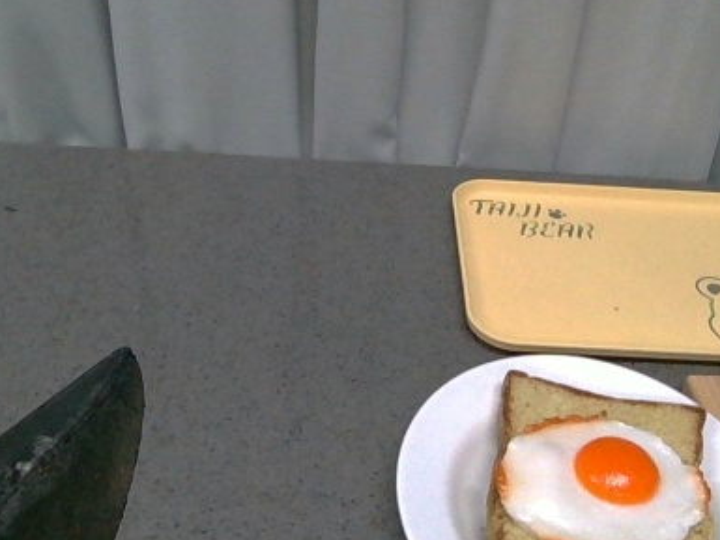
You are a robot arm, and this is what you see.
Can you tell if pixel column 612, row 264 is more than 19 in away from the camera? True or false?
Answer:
true
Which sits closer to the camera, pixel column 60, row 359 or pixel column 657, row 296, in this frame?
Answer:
pixel column 60, row 359
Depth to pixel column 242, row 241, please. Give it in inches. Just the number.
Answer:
24.5
